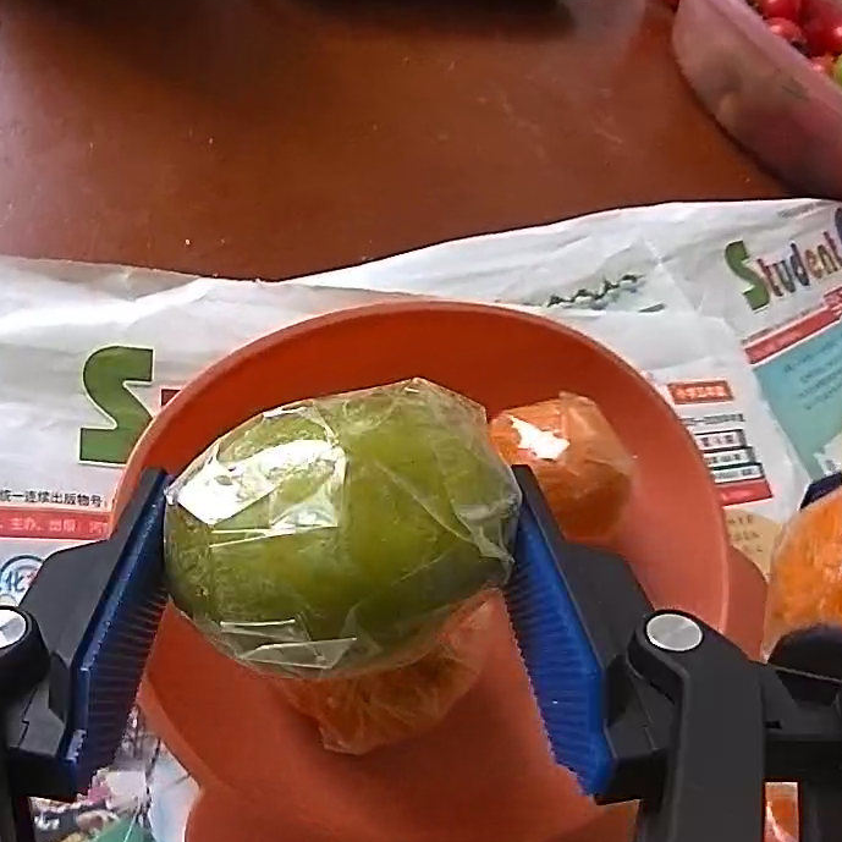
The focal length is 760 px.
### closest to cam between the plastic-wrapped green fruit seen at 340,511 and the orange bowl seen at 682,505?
the plastic-wrapped green fruit

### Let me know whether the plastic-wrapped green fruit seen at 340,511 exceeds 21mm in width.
yes

